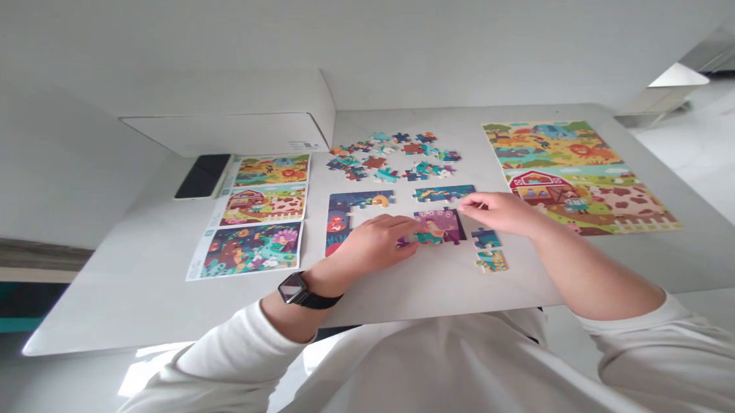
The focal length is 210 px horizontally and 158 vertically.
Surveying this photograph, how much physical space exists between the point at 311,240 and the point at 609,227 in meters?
0.591

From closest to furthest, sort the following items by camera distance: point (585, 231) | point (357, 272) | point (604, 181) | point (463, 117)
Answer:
point (357, 272), point (585, 231), point (604, 181), point (463, 117)

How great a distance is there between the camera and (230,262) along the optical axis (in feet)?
1.386

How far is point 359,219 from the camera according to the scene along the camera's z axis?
1.396 feet

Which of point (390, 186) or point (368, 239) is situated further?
point (390, 186)

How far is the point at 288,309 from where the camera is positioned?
27.0 centimetres

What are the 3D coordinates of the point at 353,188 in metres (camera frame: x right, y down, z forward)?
(-0.028, -0.051, 0.476)

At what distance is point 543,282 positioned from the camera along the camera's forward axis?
0.269 meters

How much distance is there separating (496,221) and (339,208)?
30.2 cm

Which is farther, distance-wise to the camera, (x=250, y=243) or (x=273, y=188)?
(x=273, y=188)

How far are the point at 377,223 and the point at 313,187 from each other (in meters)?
0.238

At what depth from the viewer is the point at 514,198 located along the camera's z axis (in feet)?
0.885

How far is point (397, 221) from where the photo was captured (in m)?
0.319

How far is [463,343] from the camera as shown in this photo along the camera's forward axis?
272 millimetres

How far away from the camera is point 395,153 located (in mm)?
523

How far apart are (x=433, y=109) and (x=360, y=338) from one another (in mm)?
785

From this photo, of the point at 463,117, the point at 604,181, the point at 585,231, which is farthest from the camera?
the point at 463,117

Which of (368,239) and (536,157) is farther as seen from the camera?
(536,157)

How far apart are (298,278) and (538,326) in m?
0.529

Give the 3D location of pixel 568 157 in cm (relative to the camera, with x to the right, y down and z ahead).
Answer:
(50.4, -17.0, 43.4)

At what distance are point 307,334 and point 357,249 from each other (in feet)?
0.499

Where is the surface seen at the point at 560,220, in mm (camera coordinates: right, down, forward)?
(382, 34, 336)

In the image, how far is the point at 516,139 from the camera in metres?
0.494
